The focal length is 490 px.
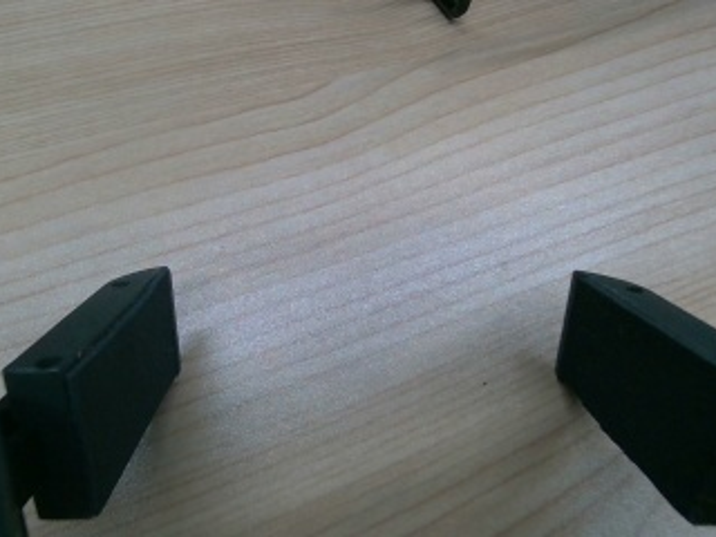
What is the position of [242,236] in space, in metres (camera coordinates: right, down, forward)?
(-0.028, -0.008, 0.116)

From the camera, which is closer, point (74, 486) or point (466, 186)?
point (74, 486)

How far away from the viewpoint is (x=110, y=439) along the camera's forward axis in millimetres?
65

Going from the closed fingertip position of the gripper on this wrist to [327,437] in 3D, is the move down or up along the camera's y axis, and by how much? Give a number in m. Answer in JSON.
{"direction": "down", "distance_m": 0.026}

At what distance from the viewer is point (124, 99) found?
13.4 cm

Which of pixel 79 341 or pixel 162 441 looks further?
pixel 162 441

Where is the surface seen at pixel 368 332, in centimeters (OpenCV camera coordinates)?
(0.2, 1.4, 10.7)

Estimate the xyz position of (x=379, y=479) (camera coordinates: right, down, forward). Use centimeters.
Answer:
(0.4, 4.1, 9.3)

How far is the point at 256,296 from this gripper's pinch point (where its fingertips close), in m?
0.025

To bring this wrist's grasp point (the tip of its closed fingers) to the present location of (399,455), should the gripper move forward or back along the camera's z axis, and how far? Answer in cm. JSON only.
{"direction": "back", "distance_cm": 1.8}

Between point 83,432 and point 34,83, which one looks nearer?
point 83,432

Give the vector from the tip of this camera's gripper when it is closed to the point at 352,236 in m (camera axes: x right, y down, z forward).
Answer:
(-0.003, -0.015, 0.005)

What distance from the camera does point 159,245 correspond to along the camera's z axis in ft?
0.371

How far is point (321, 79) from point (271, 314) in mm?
76

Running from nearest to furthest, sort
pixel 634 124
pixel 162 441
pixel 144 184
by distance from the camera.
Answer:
pixel 162 441, pixel 144 184, pixel 634 124

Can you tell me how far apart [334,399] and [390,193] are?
0.178ft

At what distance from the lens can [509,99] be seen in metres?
0.144

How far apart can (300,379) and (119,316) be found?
4.3cm

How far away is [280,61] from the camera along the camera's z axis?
146mm

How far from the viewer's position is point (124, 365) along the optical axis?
0.068 m

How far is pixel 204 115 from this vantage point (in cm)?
13.3

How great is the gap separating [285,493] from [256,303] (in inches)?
1.57

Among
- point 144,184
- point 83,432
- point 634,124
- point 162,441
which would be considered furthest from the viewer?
point 634,124

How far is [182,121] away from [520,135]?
9.4 centimetres

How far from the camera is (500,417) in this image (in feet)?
0.332

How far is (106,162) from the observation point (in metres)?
0.123

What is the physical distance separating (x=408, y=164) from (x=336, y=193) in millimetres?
21
